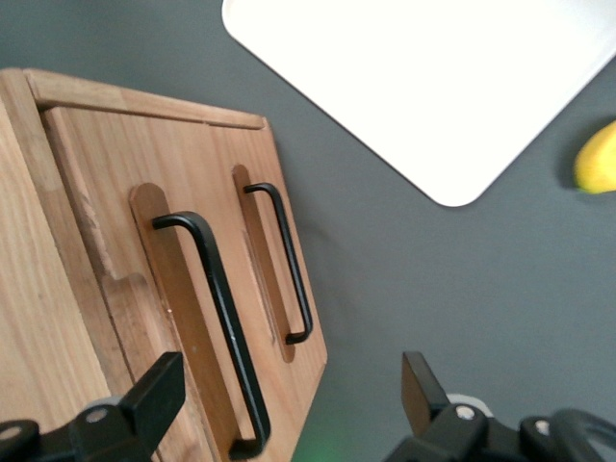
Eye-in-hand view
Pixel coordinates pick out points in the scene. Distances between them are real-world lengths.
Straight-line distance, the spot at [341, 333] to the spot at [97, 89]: 41.9 cm.
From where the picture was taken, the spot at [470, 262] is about 45.5 cm away.
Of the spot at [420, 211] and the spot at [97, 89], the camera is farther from the spot at [420, 211].
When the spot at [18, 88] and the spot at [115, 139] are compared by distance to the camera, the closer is the spot at [18, 88].
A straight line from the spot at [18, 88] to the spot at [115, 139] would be 5.0 cm long.
